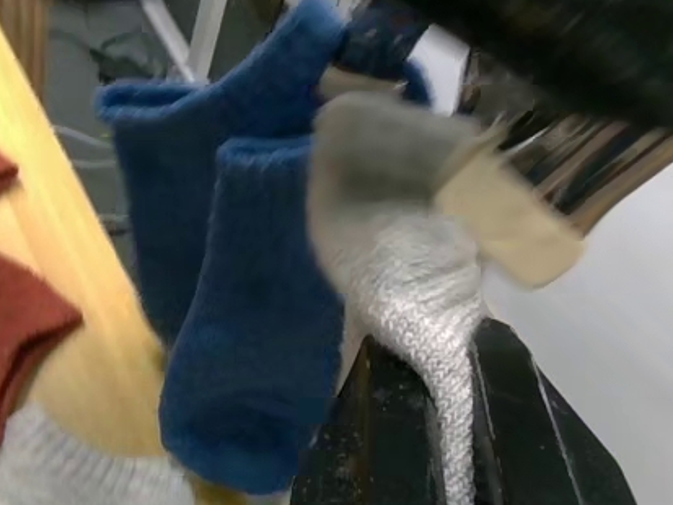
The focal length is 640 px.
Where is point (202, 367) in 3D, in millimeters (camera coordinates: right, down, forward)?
(-39, 33, 186)

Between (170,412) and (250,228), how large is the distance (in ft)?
0.335

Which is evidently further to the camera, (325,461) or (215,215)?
(215,215)

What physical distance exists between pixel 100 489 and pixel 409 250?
0.687ft

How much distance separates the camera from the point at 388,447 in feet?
0.210

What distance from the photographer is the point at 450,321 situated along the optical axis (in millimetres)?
77

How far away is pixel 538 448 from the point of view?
0.210ft

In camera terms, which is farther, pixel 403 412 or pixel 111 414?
pixel 111 414

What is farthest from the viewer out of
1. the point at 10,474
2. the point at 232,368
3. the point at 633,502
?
the point at 10,474

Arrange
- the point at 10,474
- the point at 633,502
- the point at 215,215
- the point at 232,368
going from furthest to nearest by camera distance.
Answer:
the point at 10,474
the point at 232,368
the point at 215,215
the point at 633,502

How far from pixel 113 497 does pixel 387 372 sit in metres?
0.209

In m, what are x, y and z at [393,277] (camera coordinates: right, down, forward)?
(0.007, 0.003, 0.081)

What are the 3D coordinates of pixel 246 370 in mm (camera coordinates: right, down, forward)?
(-25, 34, 183)

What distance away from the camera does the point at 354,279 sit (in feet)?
0.275

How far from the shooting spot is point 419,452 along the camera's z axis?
0.064 meters

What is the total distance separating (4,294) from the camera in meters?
0.277

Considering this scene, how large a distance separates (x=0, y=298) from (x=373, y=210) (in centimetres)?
23.9

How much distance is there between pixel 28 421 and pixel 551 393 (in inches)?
9.20

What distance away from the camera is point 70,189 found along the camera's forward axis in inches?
13.02

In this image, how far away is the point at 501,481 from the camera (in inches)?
2.40

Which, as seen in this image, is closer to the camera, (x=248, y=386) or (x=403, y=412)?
(x=403, y=412)

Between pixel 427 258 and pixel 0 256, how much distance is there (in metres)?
0.260

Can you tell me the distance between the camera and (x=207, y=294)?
0.534 ft
